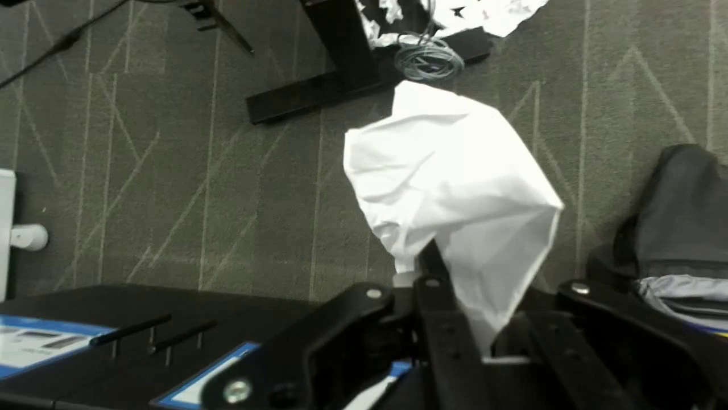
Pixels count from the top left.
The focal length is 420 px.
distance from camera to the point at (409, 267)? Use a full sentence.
The point at (409, 267) lies at roughly 6.2in from the camera.
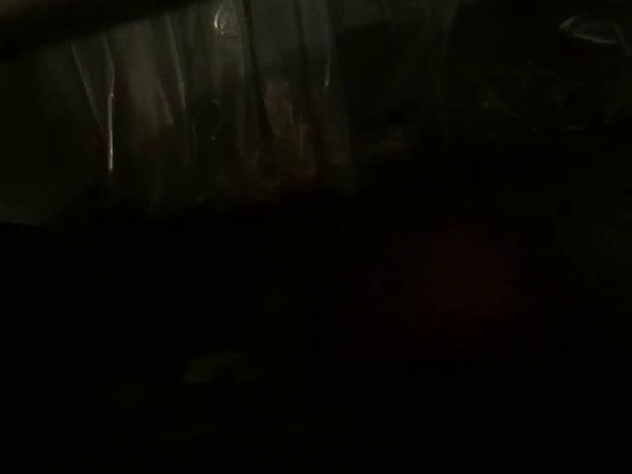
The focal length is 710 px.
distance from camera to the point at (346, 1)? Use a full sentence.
The point at (346, 1) lies at roughly 17.6in from the camera.
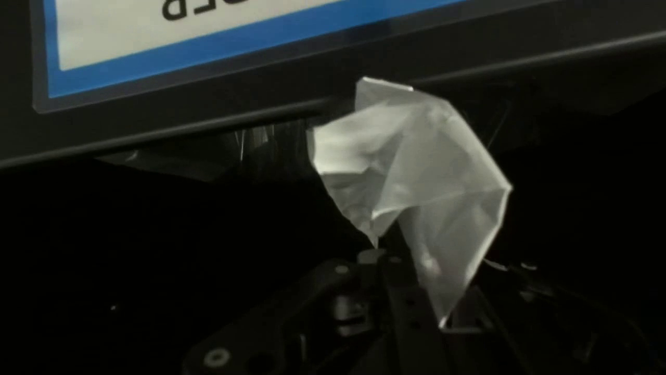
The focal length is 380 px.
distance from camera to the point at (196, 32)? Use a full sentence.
The point at (196, 32) lies at roughly 6.3in from the camera.
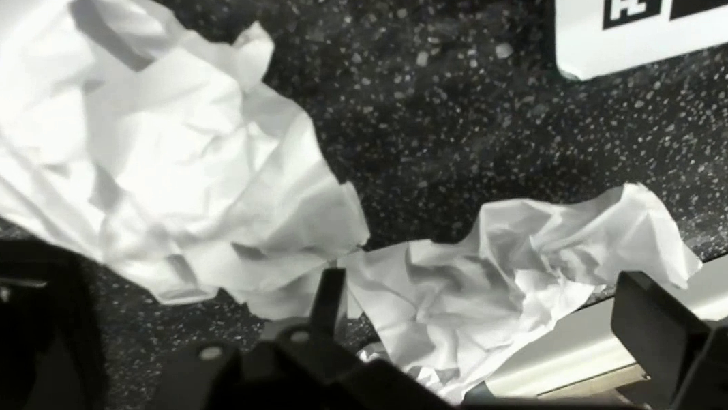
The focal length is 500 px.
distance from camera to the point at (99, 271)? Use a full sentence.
The point at (99, 271) lies at roughly 7.8in from the camera.
